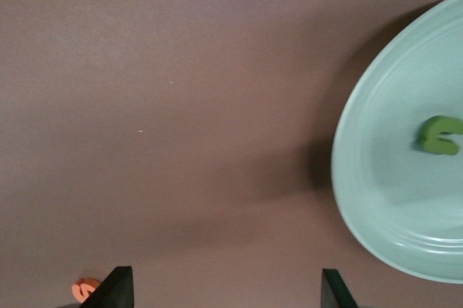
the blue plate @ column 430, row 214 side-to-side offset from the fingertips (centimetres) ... 14.2 right
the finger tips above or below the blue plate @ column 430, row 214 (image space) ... below
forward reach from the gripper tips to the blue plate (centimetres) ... 6.9
